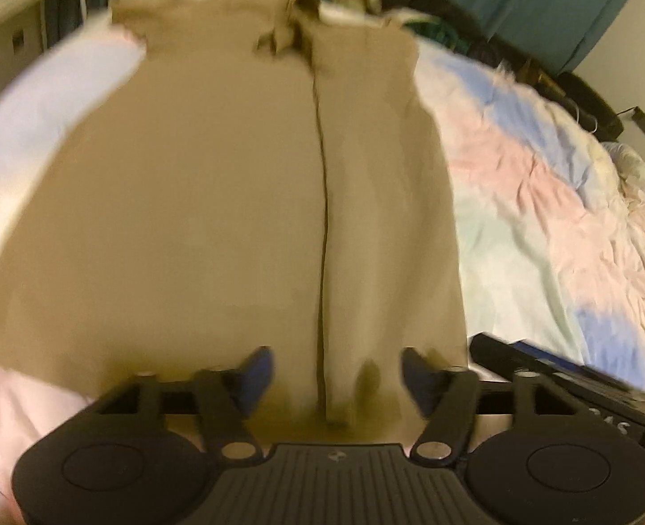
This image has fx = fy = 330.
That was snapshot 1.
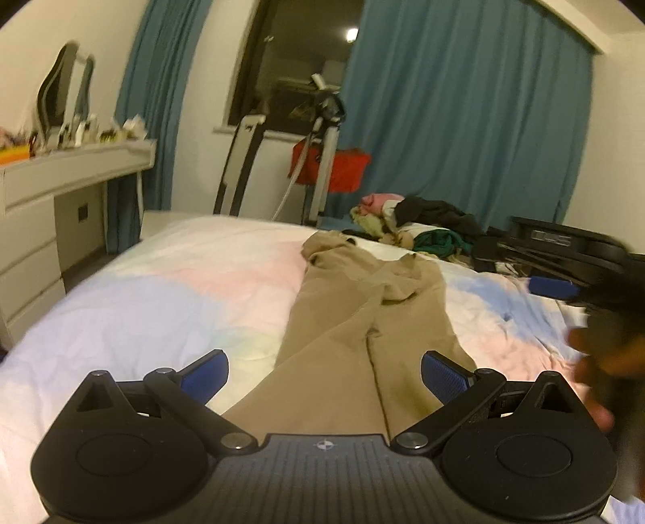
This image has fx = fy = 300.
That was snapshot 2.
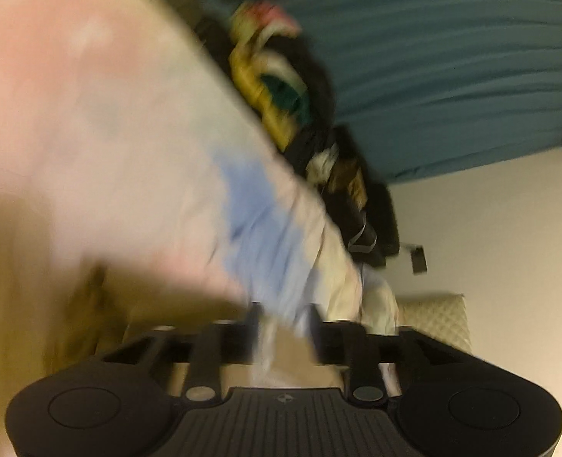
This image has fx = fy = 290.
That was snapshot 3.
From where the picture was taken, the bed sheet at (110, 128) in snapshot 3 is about 28.5 cm away.
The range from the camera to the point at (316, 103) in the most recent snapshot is 114.3 cm.
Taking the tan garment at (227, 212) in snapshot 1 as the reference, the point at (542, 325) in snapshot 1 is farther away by 8.0 cm.
